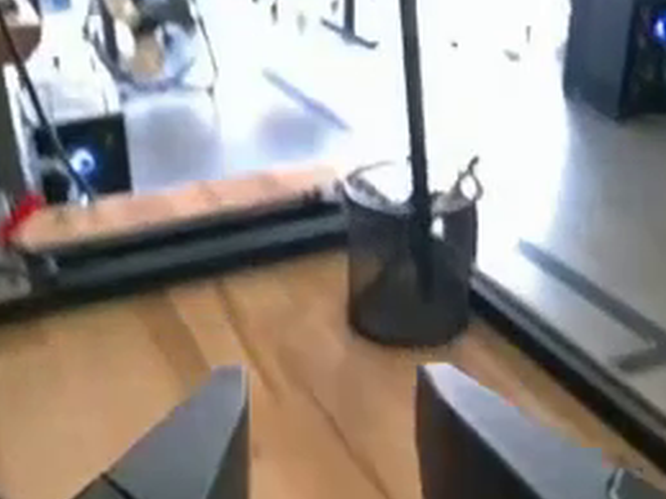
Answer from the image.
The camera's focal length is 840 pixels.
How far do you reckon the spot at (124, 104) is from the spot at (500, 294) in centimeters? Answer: 322
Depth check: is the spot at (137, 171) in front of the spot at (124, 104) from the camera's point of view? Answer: Yes
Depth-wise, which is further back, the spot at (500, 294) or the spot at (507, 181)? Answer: spot at (507, 181)
